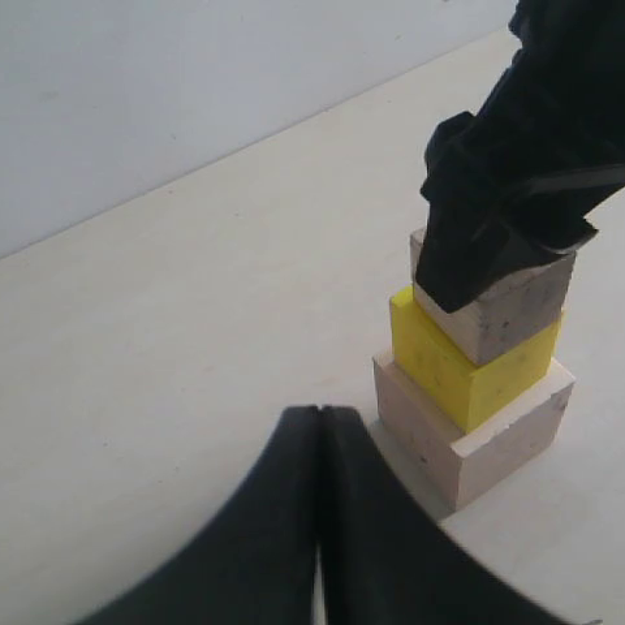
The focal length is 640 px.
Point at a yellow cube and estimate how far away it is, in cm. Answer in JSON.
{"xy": [470, 393], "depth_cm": 30.1}
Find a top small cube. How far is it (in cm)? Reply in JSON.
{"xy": [525, 300], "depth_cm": 27.2}
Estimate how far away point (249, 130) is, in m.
0.620
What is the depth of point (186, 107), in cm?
56.7
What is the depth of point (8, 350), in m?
0.502
